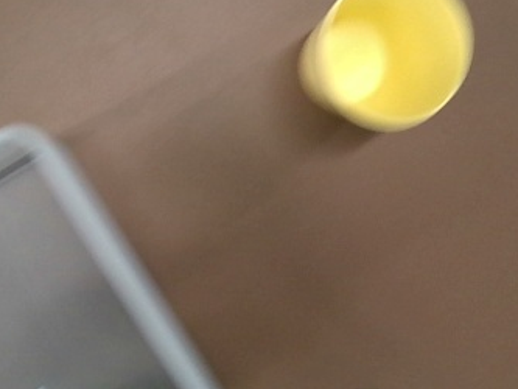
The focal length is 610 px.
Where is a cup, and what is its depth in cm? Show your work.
Pixel: (388, 55)
Edges: (333, 4), (451, 96)
Apparent span = √((451 - 333)² + (96 - 4)²) = 150 px
True span ≈ 8.6 cm
Depth = focal length × true span / apparent span = 610 × 8.6 / 150 = 35.0 cm
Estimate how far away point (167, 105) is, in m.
0.36
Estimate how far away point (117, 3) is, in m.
0.35
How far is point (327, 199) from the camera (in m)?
0.38
